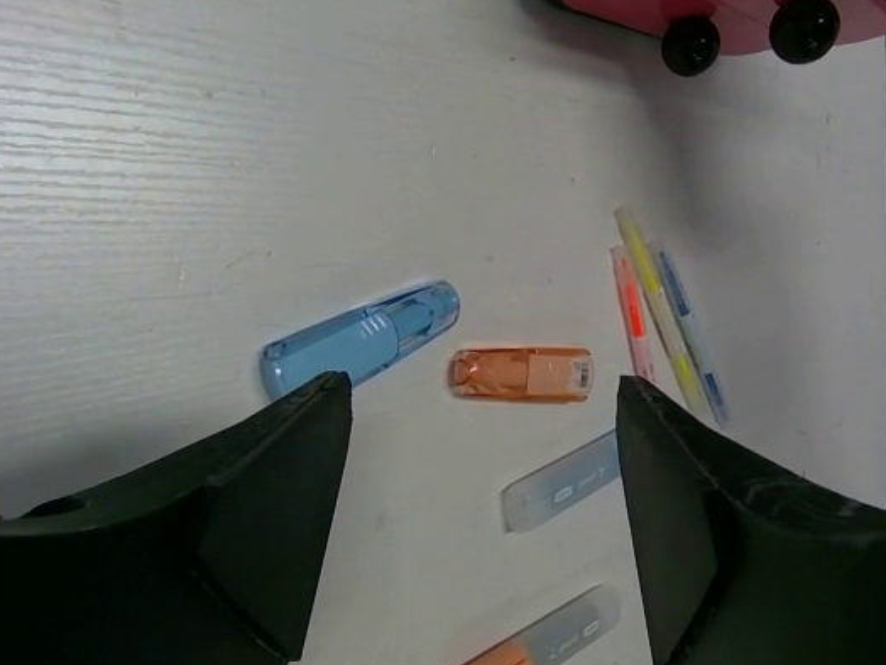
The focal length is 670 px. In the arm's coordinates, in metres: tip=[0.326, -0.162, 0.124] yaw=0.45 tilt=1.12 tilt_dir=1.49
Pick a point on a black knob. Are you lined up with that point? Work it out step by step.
Black knob: at (805, 29)
Spot straight below the gripper: (264, 365)
Error right in the picture ≈ 0.206 m
Error up in the picture ≈ 0.147 m
Picture right, in the arm's axes = (cos(yaw), sin(yaw)) = (cos(0.45), sin(0.45)) = (0.900, 0.435)
Picture up, in the arm's axes = (-sin(yaw), cos(yaw)) = (-0.435, 0.900)
Move = error right × picture right + error up × picture up = 0.206 × (0.900, 0.435) + 0.147 × (-0.435, 0.900) = (0.121, 0.222) m
Goal = tip + move = (0.326, -0.162) + (0.121, 0.222) = (0.447, 0.060) m
Length of the move = √(0.121² + 0.222²) = 0.253 m
Lined up (within 0.02 m)? 0.253 ≥ 0.02, so no
